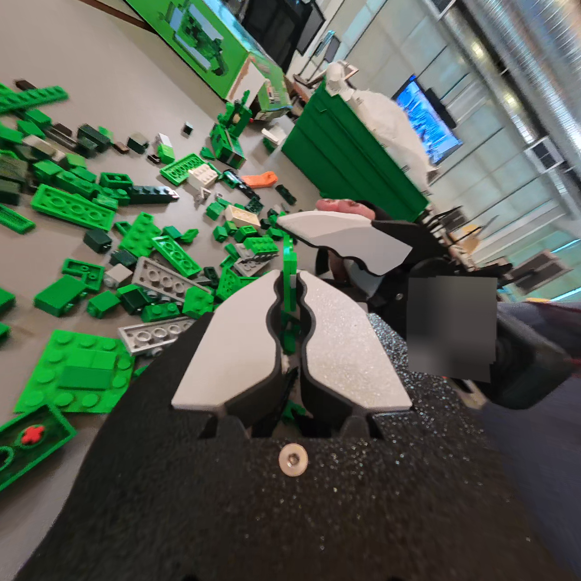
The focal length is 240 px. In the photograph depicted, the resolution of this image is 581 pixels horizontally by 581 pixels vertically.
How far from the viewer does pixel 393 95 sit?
494.4 cm

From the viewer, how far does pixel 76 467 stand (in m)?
0.09

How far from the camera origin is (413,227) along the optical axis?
15.6cm

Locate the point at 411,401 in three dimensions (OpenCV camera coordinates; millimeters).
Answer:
(32, 30, 65)

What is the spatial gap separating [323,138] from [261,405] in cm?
47.7

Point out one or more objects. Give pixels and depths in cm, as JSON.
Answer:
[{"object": "green bin", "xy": [346, 163], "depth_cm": 44.7}, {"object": "thin green plate assembly", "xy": [288, 260], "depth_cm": 11.8}, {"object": "grey table", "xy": [94, 94], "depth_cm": 20.5}, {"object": "partly built green model", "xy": [231, 135], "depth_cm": 30.0}, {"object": "large green plate", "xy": [78, 374], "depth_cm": 9.8}]

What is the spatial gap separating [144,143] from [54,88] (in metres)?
0.06

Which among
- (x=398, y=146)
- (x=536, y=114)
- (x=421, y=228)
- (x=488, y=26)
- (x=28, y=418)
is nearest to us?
(x=28, y=418)

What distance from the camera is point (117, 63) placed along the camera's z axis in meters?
0.26

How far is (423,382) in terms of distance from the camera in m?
0.07

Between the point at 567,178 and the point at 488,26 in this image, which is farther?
the point at 567,178

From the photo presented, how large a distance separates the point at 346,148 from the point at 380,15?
6648 mm

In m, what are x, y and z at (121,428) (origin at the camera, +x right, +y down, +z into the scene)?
(-0.040, 0.033, 0.058)

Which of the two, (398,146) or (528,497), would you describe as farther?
(398,146)

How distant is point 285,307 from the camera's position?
0.454 feet

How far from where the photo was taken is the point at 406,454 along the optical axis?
5.1 cm

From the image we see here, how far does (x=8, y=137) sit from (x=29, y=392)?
0.14m

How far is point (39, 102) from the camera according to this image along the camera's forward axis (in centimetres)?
16.1
